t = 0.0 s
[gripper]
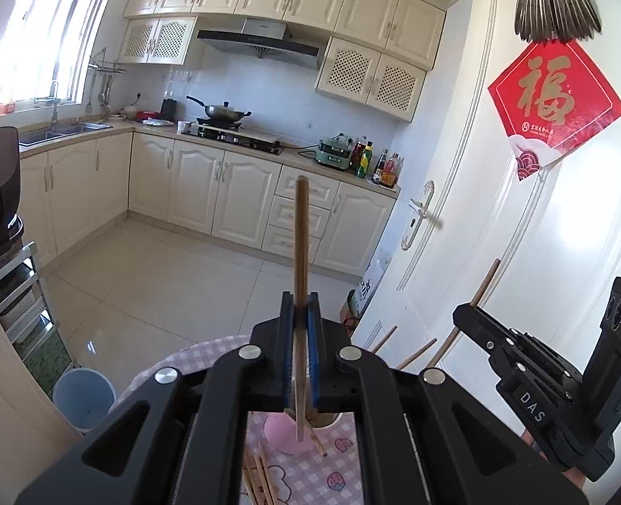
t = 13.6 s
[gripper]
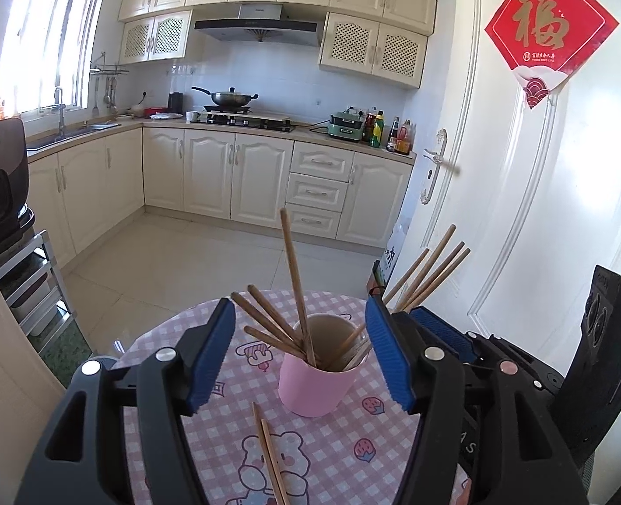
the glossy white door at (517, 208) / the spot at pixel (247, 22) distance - 1.88 m
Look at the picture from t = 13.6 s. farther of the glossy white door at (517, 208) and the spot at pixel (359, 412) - the glossy white door at (517, 208)
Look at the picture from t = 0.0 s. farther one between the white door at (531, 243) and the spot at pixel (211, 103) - the spot at pixel (211, 103)
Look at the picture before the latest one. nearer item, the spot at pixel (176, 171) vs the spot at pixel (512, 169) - the spot at pixel (512, 169)
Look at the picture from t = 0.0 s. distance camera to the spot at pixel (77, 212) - 1.22 m
